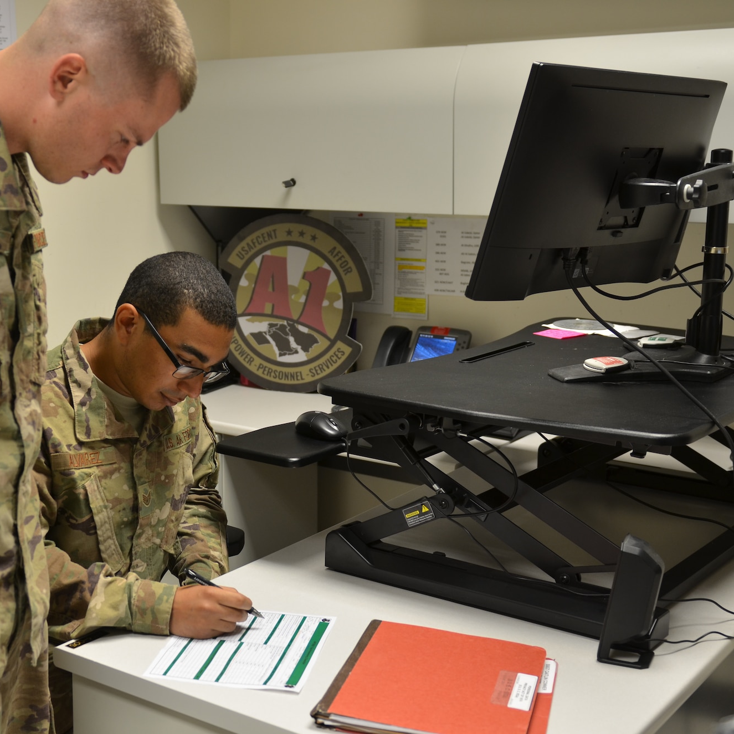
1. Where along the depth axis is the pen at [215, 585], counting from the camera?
About 1.94 m.
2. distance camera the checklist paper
About 1.80 m.
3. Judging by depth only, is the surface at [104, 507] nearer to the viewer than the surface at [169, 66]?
No.
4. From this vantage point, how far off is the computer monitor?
About 1.91 m.
